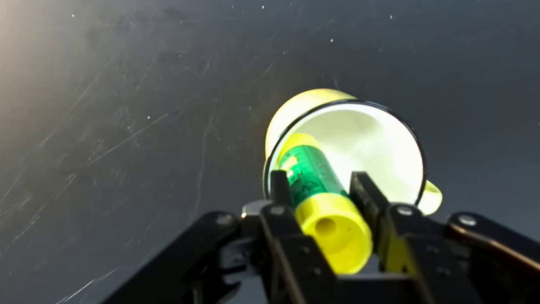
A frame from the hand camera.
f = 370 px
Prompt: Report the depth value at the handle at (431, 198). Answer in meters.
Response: Approximately 0.253 meters.

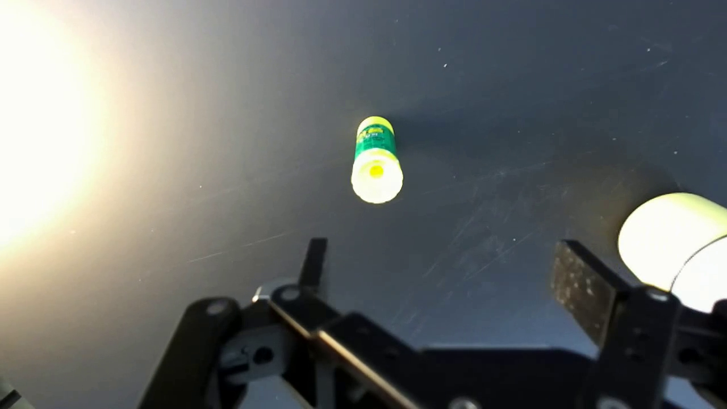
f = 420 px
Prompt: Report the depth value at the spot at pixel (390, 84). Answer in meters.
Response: Approximately 0.340 meters.

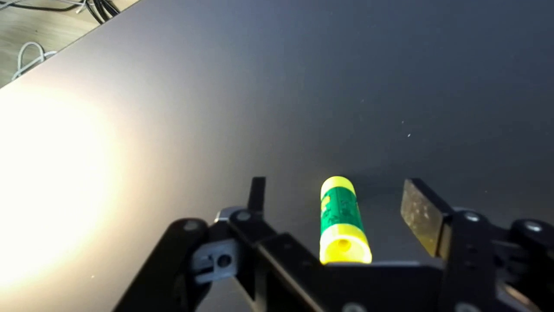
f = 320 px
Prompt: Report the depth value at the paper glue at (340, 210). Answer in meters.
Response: Approximately 0.235 meters.

